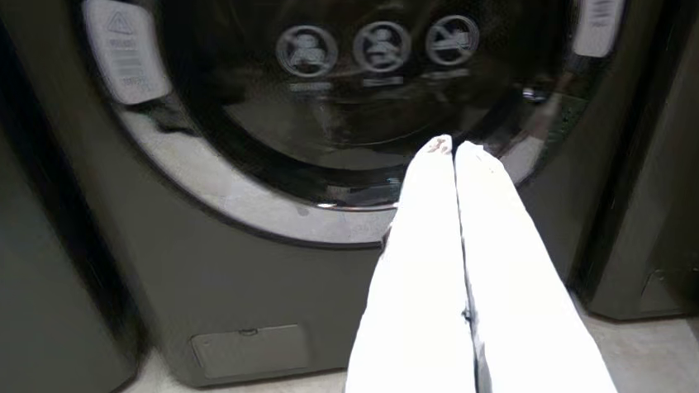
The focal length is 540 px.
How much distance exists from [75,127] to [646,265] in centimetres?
80.3

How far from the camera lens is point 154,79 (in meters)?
0.526

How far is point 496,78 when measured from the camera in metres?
0.589

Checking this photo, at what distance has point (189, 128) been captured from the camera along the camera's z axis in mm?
561

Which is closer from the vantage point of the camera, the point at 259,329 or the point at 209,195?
the point at 209,195

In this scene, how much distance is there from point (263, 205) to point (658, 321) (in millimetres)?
744

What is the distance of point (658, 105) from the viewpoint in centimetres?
66.3

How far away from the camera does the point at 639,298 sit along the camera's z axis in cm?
87.1

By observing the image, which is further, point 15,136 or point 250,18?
point 15,136

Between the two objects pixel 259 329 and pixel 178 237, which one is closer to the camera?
pixel 178 237

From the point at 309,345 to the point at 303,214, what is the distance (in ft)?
0.883

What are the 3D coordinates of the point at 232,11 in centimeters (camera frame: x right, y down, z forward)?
(-10.5, -16.8, 50.7)

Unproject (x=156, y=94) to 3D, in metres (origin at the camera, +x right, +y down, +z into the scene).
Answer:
(-0.180, -0.097, 0.534)

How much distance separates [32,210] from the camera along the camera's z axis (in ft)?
2.142

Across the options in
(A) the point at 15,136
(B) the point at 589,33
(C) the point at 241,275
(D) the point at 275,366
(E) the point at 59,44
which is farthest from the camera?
(D) the point at 275,366

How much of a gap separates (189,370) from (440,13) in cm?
62.2

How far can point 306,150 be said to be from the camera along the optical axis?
2.003 ft

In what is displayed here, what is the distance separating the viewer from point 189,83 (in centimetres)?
53.7

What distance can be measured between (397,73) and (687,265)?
0.606 metres

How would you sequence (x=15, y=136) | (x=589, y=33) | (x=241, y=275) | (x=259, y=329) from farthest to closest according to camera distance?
1. (x=259, y=329)
2. (x=241, y=275)
3. (x=15, y=136)
4. (x=589, y=33)

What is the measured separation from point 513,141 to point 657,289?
1.463ft

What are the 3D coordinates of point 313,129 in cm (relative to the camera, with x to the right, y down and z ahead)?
(-3.7, -7.3, 59.5)

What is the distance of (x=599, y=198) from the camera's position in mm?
750
